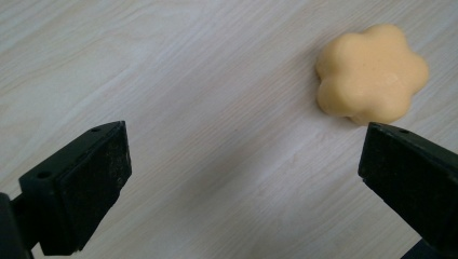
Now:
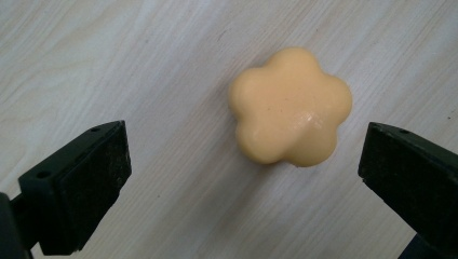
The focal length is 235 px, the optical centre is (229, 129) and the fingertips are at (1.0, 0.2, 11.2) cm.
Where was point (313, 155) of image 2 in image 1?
[392, 111]
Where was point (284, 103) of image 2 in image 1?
[376, 63]
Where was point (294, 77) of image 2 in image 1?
[386, 45]
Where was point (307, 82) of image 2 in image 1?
[396, 51]
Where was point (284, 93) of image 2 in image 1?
[377, 55]
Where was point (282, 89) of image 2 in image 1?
[376, 52]
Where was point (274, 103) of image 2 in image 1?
[369, 61]
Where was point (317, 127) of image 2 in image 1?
[399, 88]
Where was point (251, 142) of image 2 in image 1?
[342, 89]
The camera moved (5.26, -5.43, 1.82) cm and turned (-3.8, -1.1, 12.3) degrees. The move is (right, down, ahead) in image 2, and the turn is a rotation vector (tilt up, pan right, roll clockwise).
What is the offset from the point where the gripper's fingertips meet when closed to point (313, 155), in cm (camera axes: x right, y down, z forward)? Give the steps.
Match in image 1: (392, 111)
Lens distortion: small
Without the rotation = (392, 111) rotated by (3.8, 1.1, -12.3) degrees = (391, 59)
Parallax in y = 59 - 155 = -96 px
Pixels from centre = 59 - 129 = -70 px
Depth = (focal length * move down - pixels from centre * move ahead) / parallax = (235 * (-5.43) - (-70) * 1.82) / (-96) = (-1276.05 - (-127.4)) / (-96) = -1148.65 / (-96) = 12.0 cm
Right of the camera = (x - centre x) * depth / focal length = (313 - 229) * 12.0 / 235 = 4.3 cm
Down from the camera = (y - centre y) * depth / focal length = (155 - 129) * 12.0 / 235 = 1.3 cm
From the fingertips = (right, down, depth) - fingertips = (4.3, 1.3, 12.0) - (1.0, 0.2, 11.2) = (3.3, 1.1, 0.8) cm
Between the fingers? maybe
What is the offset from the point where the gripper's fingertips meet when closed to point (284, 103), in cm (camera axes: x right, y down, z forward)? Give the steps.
Match in image 1: (376, 63)
Lens distortion: small
Without the rotation = (376, 63) rotated by (3.8, 1.1, -12.3) degrees = (366, 13)
Parallax in y = 13 - 103 = -90 px
Pixels from centre = 13 - 129 = -116 px
Depth = (focal length * move down - pixels from centre * move ahead) / parallax = (235 * (-5.43) - (-116) * 1.82) / (-90) = (-1276.05 - (-211.12)) / (-90) = -1064.93 / (-90) = 11.8 cm
Right of the camera = (x - centre x) * depth / focal length = (284 - 229) * 11.8 / 235 = 2.8 cm
Down from the camera = (y - centre y) * depth / focal length = (103 - 129) * 11.8 / 235 = -1.3 cm
From the fingertips = (right, down, depth) - fingertips = (2.8, -1.3, 11.8) - (1.0, 0.2, 11.2) = (1.8, -1.5, 0.6) cm
Between the fingers? maybe
